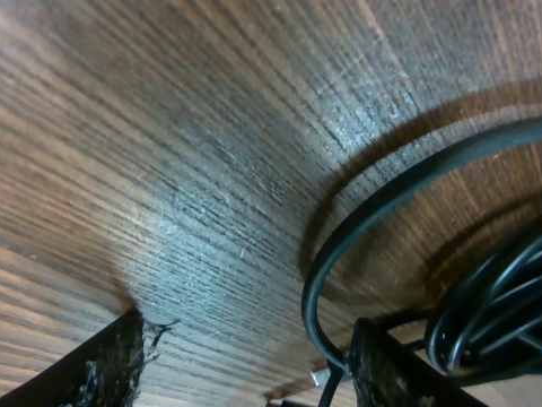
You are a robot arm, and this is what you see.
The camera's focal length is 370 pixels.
**Question:** Estimate how far point (518, 70) lies from point (526, 256) in the physical scene. Round it.
**Answer:** ~5cm.

**Question:** distance camera point (128, 197)
Round it.
**Answer:** ~7cm.

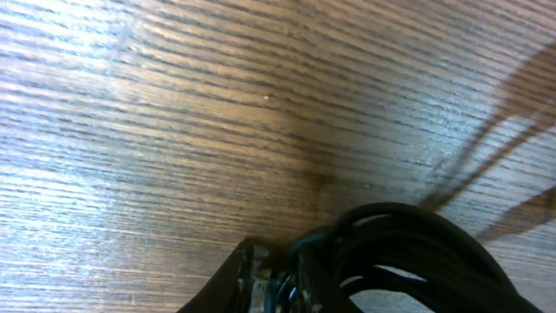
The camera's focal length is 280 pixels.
**Question:** Estimate how far point (43, 175) lies from point (477, 244) in the physical scene. Round it.
**Answer:** ~15cm.

**Question:** distance camera point (29, 88)
Round it.
**Answer:** ~7cm.

